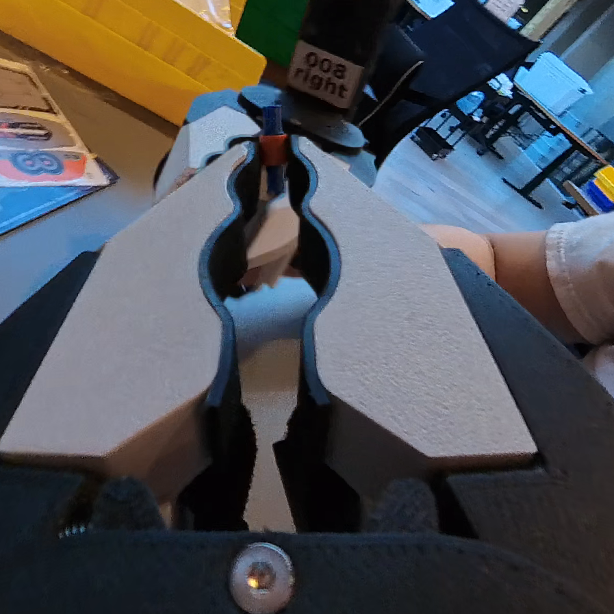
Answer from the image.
How far is pixel [292, 230] from where the picture was taken?
(A) 33 cm
(B) 55 cm
(C) 20 cm
(D) 92 cm
Answer: C
How far into the scene is pixel [500, 293], counting from the camera?
(A) 28 cm
(B) 9 cm
(C) 16 cm
Answer: B
I'm trying to figure out if pixel [206, 318] or pixel [177, 524] is closer to the camera. Which?
(A) pixel [177, 524]
(B) pixel [206, 318]
Answer: B
If I drew a straight line from pixel [58, 500] to pixel [500, 293], how long would it be?
(A) 4 cm
(B) 7 cm
(C) 2 cm
Answer: B
Tell me if pixel [505, 194] is farther away than pixel [79, 450].
(A) No
(B) Yes
Answer: B
Looking at this photo, what's the depth of pixel [58, 500]?
(A) 9 cm
(B) 6 cm
(C) 5 cm
(D) 13 cm
Answer: B
So how far is pixel [206, 318] from pixel [177, 524]?
(A) 20 cm
(B) 33 cm
Answer: A
How far apart, point to point, are pixel [79, 450] and pixel [505, 194]?
(A) 519 cm
(B) 1045 cm
Answer: A
